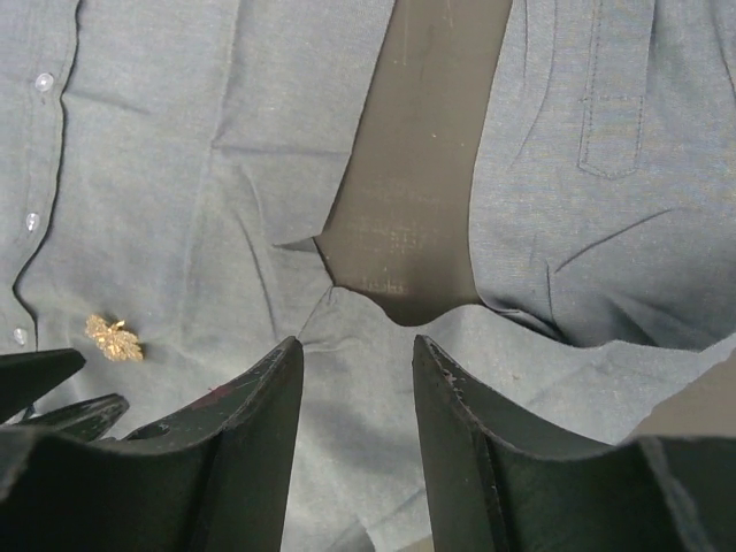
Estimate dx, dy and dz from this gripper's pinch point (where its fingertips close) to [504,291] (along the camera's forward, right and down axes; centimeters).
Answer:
(7.0, 7.0, -1.4)

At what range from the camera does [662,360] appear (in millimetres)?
175

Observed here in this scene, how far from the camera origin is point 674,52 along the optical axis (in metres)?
0.19

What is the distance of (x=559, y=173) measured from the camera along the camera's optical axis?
208mm

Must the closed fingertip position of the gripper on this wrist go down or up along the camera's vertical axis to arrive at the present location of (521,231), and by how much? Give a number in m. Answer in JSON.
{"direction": "up", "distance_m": 0.043}

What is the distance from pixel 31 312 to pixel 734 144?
0.41 m

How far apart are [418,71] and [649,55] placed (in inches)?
3.95

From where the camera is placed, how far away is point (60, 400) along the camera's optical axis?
0.31 meters

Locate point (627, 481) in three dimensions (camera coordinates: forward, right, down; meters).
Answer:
(0.035, 0.020, 0.016)

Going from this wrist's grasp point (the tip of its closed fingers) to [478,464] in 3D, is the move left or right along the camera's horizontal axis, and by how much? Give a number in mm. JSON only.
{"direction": "right", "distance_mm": 20}

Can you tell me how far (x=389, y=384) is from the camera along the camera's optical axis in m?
0.23

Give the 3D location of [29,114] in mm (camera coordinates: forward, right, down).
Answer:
(282, -214, -105)

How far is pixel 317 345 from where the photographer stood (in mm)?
251

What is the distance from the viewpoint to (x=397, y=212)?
0.765 ft

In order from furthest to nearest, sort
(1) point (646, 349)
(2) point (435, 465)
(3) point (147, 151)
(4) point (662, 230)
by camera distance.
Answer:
(3) point (147, 151)
(4) point (662, 230)
(1) point (646, 349)
(2) point (435, 465)

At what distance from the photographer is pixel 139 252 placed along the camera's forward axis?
27.7cm

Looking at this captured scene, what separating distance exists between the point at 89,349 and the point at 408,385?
22.1 cm

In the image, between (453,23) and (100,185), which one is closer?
(453,23)

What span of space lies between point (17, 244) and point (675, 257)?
1.269 feet

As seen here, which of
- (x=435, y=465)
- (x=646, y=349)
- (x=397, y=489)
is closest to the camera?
(x=435, y=465)

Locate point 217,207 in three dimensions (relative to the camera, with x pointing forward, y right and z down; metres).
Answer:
(0.257, -0.086, -0.041)

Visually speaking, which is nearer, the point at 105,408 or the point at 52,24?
the point at 105,408

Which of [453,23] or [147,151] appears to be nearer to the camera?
[453,23]

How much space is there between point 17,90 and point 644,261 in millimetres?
373

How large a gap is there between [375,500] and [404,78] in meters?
0.22

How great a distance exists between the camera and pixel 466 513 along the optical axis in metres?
0.07

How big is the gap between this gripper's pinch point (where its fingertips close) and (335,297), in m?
0.10
